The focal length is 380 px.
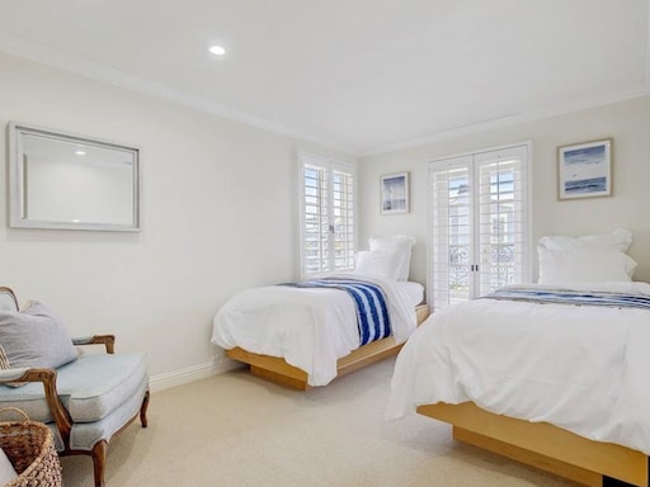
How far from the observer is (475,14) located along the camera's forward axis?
2.29m

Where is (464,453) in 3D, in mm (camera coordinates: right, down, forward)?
(773, 1174, 2133)

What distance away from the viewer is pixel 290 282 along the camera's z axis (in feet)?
14.0

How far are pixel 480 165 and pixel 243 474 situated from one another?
147 inches

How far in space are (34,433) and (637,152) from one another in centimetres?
458

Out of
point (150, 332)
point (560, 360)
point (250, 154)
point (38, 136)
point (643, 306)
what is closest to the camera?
point (560, 360)

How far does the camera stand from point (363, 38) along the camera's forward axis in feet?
8.23

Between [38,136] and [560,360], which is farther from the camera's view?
[38,136]

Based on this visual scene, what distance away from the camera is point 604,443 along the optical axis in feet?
5.43

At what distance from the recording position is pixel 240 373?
3.55 meters

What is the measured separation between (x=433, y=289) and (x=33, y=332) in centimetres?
388

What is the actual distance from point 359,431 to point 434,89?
2785 mm

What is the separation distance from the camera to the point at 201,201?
347cm

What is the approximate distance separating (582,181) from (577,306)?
2016 mm

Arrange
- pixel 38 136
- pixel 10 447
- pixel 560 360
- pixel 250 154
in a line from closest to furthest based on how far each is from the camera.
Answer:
1. pixel 10 447
2. pixel 560 360
3. pixel 38 136
4. pixel 250 154

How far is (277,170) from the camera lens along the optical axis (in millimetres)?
4220

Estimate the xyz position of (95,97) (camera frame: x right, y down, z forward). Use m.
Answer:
(-1.72, -1.10, 2.83)

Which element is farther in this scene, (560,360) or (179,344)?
(179,344)

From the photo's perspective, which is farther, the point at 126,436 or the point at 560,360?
the point at 126,436

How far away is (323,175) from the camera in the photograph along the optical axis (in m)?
4.77

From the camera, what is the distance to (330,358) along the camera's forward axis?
278 cm

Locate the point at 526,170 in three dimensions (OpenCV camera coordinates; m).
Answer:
(2.05, -0.74, 3.97)

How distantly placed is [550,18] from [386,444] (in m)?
2.71
